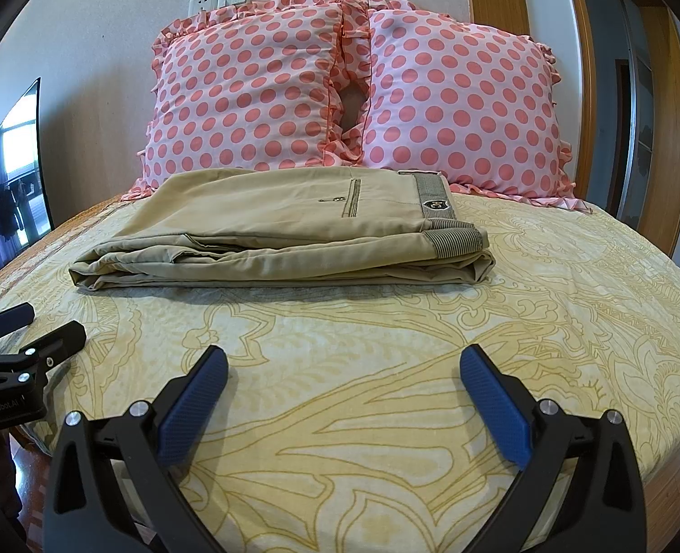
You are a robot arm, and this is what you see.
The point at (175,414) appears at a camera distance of 6.6 cm.
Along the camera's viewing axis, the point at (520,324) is 12.8 cm out.
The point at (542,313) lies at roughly 13.4 cm from the camera.
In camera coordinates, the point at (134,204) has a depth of 41.9 cm.
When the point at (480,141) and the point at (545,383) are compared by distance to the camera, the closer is the point at (545,383).
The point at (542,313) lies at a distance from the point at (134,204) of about 61.2 cm.
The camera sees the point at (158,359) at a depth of 11.3 cm.
